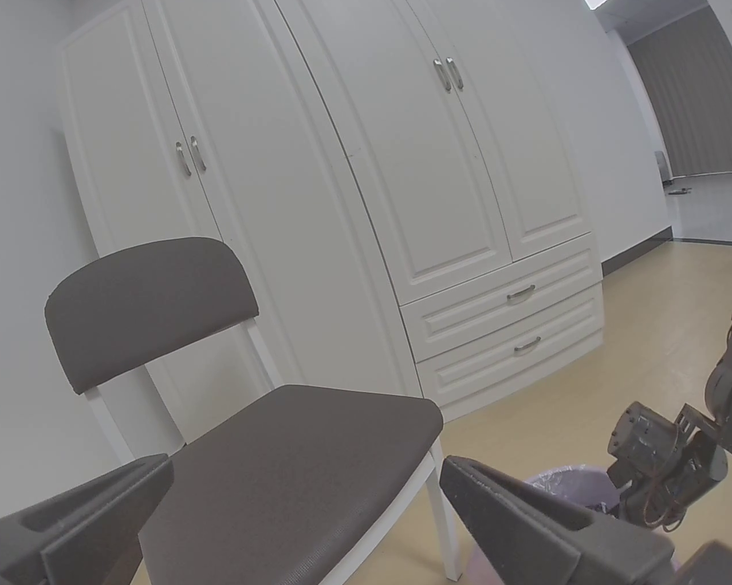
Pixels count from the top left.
### Between the surface at 322,525 and the surface at 395,418, what's the distance? I need it in millimeters. Return JSON.
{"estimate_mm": 170}

### how far between the surface at 246,95 and the surface at 313,466
I need it in millimeters. Return JSON.
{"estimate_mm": 902}

### Looking at this photo, is the surface at 395,418 or the surface at 360,388 farther from where the picture was taken? Return JSON.
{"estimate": "surface at 360,388"}

### Let me know the depth of the surface at 379,99. I need it in millimeters. Return JSON.
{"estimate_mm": 779}

### Given the surface at 69,458 and the surface at 322,525, return the one farther from the camera. Return JSON.
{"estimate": "surface at 69,458"}

### When you look at this picture and think about how far things are from the camera, which would you say is nearer, the surface at 246,95 or the surface at 313,466? Return JSON.
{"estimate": "surface at 313,466"}

